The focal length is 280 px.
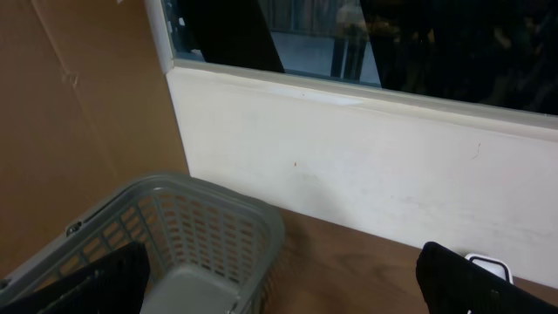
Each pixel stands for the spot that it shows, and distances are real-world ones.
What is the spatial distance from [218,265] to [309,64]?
463 millimetres

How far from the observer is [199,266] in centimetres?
61.8

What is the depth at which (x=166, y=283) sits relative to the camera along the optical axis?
1.995 ft

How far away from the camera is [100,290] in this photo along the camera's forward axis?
72 mm

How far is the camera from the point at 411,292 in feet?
2.06

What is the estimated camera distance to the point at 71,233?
40.9cm

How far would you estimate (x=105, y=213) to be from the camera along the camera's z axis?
0.45 meters

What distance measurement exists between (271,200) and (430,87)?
0.50 meters

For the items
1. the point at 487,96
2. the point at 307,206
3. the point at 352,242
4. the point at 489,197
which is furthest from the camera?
the point at 307,206

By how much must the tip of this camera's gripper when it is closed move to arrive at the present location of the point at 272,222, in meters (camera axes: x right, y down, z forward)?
(-0.012, 0.066, 0.335)

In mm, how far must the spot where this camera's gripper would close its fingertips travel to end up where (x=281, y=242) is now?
313

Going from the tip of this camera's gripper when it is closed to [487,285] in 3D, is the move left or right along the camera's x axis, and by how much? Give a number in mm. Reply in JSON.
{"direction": "right", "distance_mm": 48}

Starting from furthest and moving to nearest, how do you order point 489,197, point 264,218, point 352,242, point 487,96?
1. point 352,242
2. point 489,197
3. point 487,96
4. point 264,218

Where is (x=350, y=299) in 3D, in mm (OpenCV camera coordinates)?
(151, 313, 618)

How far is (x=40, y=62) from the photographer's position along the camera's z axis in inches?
17.75

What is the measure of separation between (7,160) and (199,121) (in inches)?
15.66

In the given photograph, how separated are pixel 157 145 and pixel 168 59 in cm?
21.8

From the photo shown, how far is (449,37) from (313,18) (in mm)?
243

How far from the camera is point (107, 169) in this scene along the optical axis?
610 millimetres

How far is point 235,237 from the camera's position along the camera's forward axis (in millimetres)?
505

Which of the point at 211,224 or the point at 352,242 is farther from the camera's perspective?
the point at 352,242

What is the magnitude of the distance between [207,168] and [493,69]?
2.384ft

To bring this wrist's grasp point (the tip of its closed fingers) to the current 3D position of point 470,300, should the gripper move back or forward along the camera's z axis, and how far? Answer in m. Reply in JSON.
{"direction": "back", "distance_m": 0.027}

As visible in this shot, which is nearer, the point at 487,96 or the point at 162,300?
the point at 487,96

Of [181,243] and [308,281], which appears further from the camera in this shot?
[308,281]

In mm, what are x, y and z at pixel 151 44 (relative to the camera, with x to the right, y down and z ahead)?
(-297, -257, 644)

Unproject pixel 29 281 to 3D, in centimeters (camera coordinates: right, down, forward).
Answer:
(-33.2, 16.3, 36.9)
